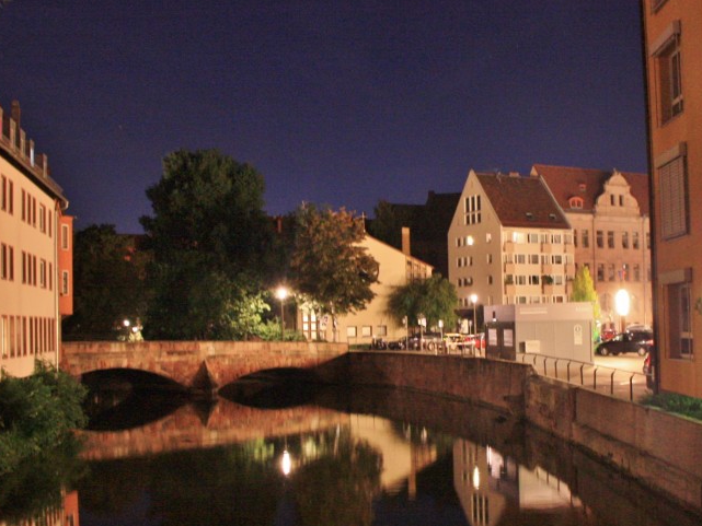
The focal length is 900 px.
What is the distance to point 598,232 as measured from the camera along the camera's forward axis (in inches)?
2697

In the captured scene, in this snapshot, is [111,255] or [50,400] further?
[111,255]

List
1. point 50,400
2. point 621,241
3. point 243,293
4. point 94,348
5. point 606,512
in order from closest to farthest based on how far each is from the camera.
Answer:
point 606,512 < point 50,400 < point 94,348 < point 243,293 < point 621,241

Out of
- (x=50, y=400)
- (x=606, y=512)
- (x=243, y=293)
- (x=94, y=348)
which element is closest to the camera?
(x=606, y=512)

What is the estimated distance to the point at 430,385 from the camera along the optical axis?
43752 mm

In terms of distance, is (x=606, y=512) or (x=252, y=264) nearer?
(x=606, y=512)

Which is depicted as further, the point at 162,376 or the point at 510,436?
the point at 162,376

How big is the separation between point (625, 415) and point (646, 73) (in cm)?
749

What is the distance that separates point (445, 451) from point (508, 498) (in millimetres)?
7775

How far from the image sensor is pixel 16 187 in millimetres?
30757

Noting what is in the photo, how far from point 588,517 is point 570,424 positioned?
7640 millimetres

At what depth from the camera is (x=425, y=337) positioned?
59.5m

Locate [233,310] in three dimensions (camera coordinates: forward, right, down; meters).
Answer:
(53.26, -6.79, 2.76)

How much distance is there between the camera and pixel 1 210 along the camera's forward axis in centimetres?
2842

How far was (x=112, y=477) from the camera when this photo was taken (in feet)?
83.3

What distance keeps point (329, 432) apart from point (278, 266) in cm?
2209

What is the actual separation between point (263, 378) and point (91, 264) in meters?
12.7

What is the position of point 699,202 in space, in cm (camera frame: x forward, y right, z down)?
(1581, 624, -109)

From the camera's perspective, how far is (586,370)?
30.2 m

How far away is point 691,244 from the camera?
1627 cm

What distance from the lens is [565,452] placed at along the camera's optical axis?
81.8 ft

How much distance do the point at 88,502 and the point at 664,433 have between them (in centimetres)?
1369

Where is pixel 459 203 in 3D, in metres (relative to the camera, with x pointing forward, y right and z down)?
(70.52, 8.50, -4.63)
